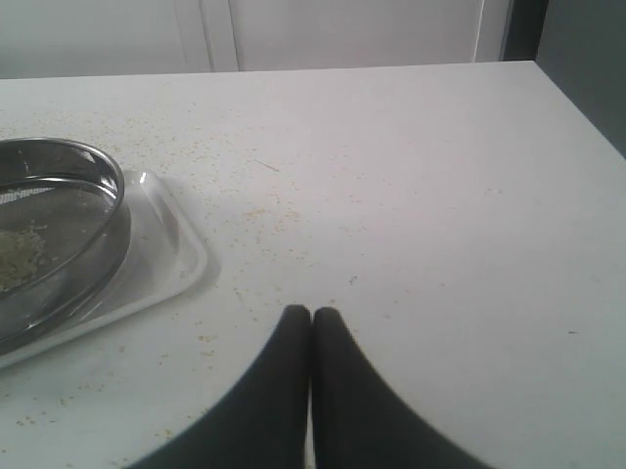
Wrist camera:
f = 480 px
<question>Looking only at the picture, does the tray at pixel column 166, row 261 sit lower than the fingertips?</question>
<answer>No</answer>
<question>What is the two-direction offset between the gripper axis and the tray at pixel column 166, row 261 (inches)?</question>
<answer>Left by 4.3 inches / down by 3.7 inches</answer>
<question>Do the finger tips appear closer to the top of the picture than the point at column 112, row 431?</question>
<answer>Yes</answer>
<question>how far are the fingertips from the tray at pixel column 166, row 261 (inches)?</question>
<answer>About 11.0 inches</answer>
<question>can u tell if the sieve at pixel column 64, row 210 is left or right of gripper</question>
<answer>Left</answer>
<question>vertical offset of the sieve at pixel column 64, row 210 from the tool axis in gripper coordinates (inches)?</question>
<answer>Down by 2.8 inches</answer>
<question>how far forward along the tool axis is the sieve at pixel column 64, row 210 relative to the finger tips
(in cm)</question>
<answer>About 29.9 centimetres</answer>
